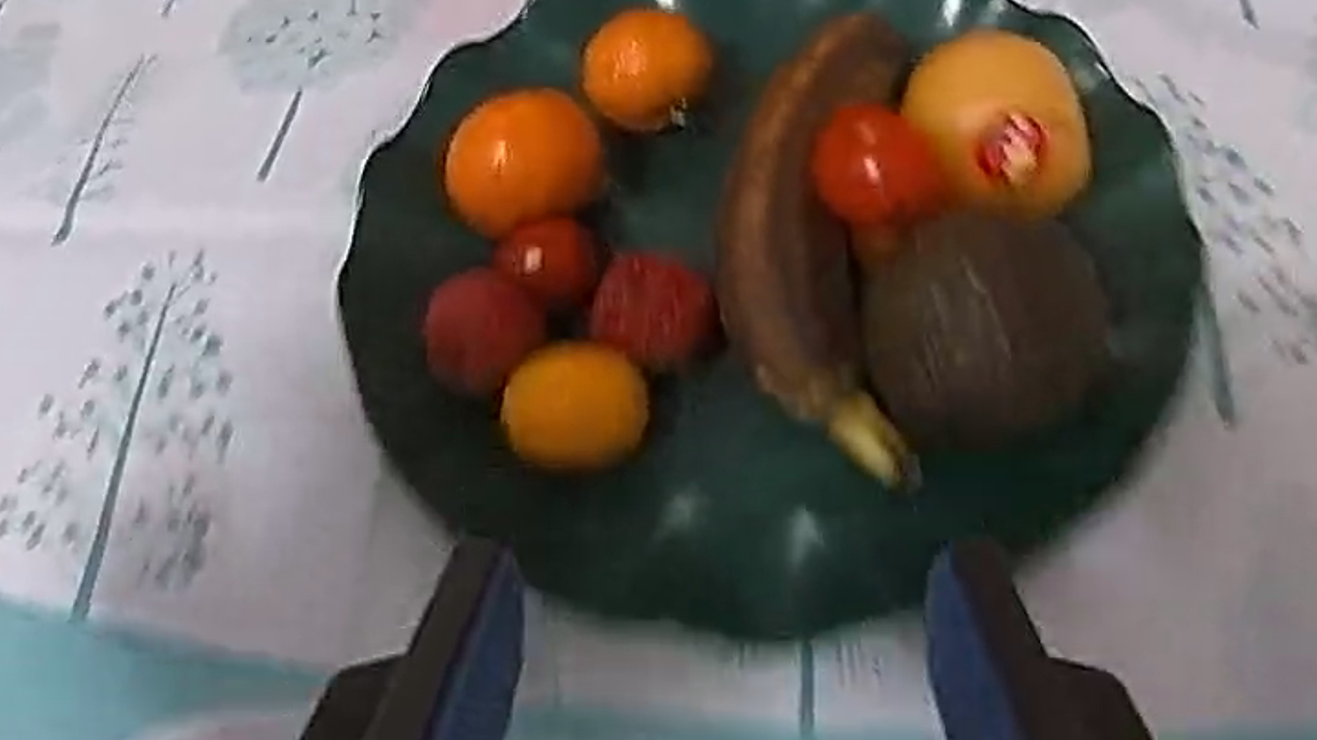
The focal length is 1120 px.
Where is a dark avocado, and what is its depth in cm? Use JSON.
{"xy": [988, 317], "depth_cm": 24.8}
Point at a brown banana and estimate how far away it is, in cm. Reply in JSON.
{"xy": [784, 251], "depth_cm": 28.2}
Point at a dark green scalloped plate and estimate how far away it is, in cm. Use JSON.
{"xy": [742, 524], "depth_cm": 27.6}
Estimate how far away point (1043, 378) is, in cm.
24.6
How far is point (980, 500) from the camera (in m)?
0.269
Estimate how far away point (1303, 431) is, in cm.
28.2
